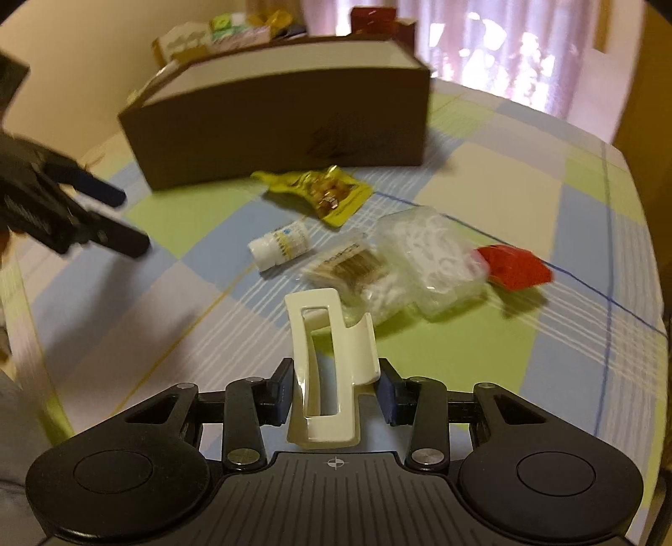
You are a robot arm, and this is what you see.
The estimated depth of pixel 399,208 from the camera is 11.2 in.
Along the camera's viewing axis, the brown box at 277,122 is 11.0 in out.
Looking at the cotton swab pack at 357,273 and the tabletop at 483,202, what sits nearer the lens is the cotton swab pack.
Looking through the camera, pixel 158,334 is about 8.3 in away.
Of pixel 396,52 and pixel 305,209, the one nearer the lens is pixel 305,209.
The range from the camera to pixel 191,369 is 7.6 in.
